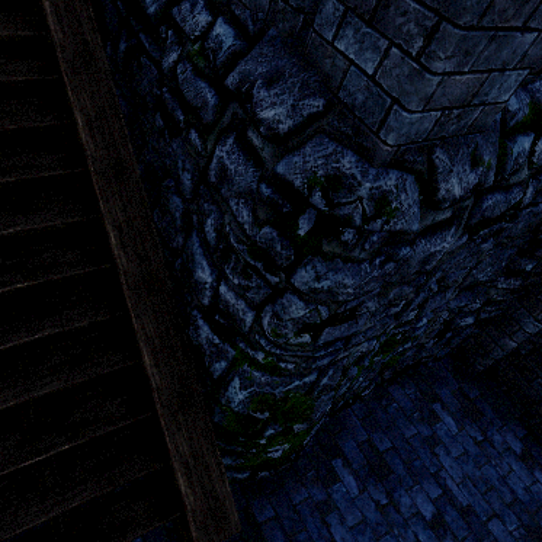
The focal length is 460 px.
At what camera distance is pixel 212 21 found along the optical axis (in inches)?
120

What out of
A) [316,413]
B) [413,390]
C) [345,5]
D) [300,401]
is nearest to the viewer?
[345,5]

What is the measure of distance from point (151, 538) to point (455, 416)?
353cm

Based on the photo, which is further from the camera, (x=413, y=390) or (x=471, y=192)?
(x=413, y=390)

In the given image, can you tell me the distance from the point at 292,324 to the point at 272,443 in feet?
4.72

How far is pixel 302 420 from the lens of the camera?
12.7 feet

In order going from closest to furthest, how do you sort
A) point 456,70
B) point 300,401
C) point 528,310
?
1. point 456,70
2. point 300,401
3. point 528,310

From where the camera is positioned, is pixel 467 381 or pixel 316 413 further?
pixel 467 381

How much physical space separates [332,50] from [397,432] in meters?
4.03

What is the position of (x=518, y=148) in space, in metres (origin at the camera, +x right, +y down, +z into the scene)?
(1.48, -0.75, 3.03)

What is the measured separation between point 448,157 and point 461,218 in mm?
546

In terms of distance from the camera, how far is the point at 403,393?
215 inches

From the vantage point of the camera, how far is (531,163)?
3.33 metres

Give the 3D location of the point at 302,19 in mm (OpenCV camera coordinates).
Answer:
(163, -1396, 2599)

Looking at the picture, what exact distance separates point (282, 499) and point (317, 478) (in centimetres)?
42

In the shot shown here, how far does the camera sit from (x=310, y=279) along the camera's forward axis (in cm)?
264

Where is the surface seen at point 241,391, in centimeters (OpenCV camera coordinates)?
(-23, 87, 338)

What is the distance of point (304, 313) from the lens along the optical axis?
9.29 ft

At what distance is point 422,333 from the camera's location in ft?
15.2

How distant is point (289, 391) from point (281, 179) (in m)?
1.62

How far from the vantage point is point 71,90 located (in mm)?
3349

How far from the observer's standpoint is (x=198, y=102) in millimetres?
3031

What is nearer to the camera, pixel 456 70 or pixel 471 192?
pixel 456 70
